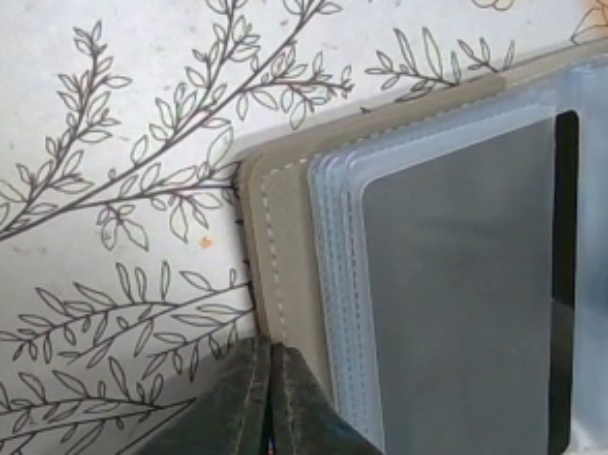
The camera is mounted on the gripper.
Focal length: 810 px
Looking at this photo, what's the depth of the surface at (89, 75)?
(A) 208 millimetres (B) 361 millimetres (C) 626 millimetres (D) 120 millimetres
D

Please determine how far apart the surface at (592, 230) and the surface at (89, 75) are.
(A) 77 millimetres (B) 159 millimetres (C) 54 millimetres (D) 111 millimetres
D

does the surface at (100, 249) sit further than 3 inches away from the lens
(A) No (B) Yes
B

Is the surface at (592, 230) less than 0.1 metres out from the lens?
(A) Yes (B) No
B

